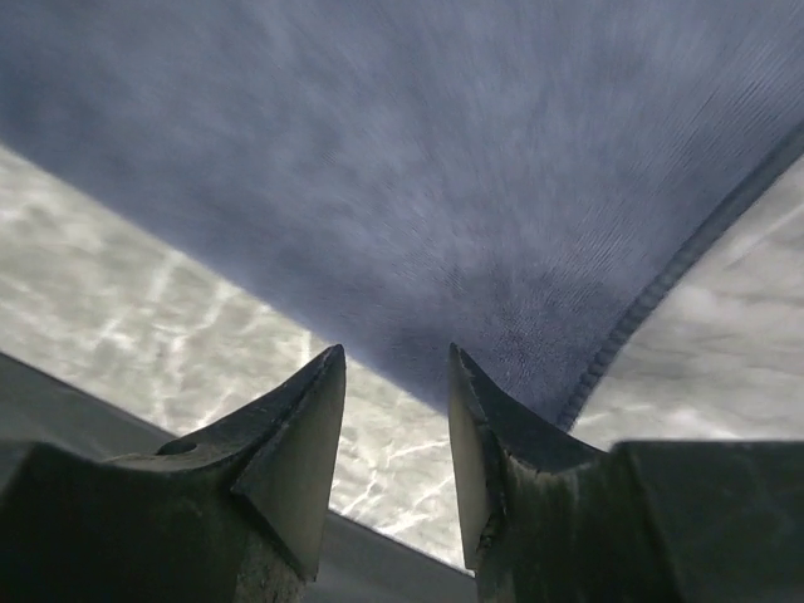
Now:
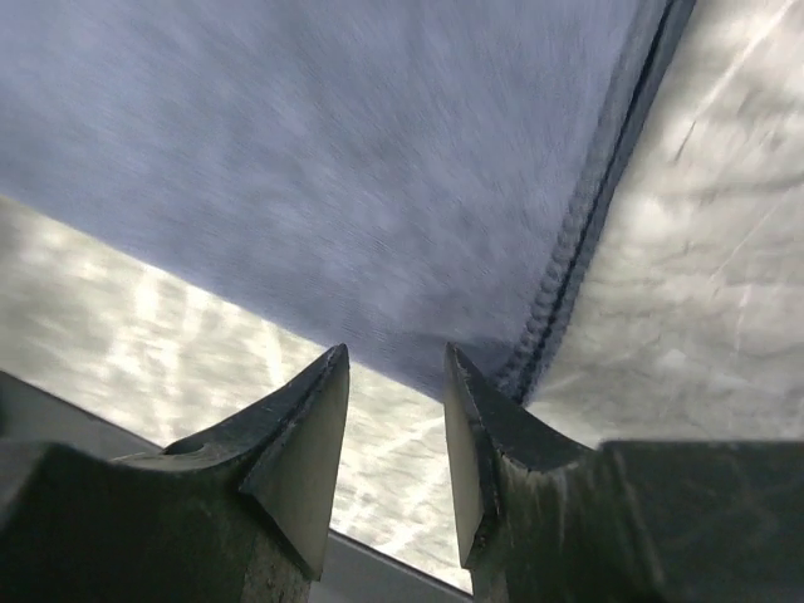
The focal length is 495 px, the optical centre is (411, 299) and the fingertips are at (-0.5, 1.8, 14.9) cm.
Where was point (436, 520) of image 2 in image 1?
[442, 512]
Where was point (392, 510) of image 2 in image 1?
[401, 501]
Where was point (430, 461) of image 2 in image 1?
[449, 464]
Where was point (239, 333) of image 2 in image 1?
[266, 331]
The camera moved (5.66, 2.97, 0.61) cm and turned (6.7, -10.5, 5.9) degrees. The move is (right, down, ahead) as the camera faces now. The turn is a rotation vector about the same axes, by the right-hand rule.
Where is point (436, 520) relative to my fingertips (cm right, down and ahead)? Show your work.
Same point in image 1: (442, 512)
Lens distortion: small
Without the rotation = (442, 512) rotated by (-6.7, 10.5, -5.9) degrees = (567, 584)
Disparity in x = 567 - 436 = 131 px
Pixels from centre = 567 - 411 = 156 px
Depth = (focal length * move right - pixels from centre * move ahead) / disparity = (495 * 5.66 - 156 * 0.61) / 131 = (2801.7 - 95.16) / 131 = 2706.54 / 131 = 20.7 cm
Right of the camera = (x - centre x) * depth / focal length = (436 - 411) * 20.7 / 495 = 1.0 cm
Down from the camera = (y - centre y) * depth / focal length = (520 - 299) * 20.7 / 495 = 9.2 cm
Offset = (right, down, depth) - fingertips = (1.0, 9.2, 20.7) - (-0.5, 1.8, 14.9) = (1.5, 7.4, 5.8) cm
If I closed now, would that point be between the fingertips? no
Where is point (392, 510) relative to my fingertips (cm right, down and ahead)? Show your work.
Same point in image 1: (401, 501)
Lens distortion: small
Without the rotation = (401, 501) rotated by (-6.7, 10.5, -5.9) degrees = (520, 572)
Disparity in x = 520 - 392 = 128 px
Pixels from centre = 520 - 411 = 109 px
Depth = (focal length * move right - pixels from centre * move ahead) / disparity = (495 * 5.66 - 109 * 0.61) / 128 = (2801.7 - 66.49) / 128 = 2735.21 / 128 = 21.4 cm
Right of the camera = (x - centre x) * depth / focal length = (392 - 411) * 21.4 / 495 = -0.8 cm
Down from the camera = (y - centre y) * depth / focal length = (510 - 299) * 21.4 / 495 = 9.1 cm
Offset = (right, down, depth) - fingertips = (-0.8, 9.1, 21.4) - (-0.5, 1.8, 14.9) = (-0.3, 7.3, 6.5) cm
If I closed now, would that point be between the fingertips? no
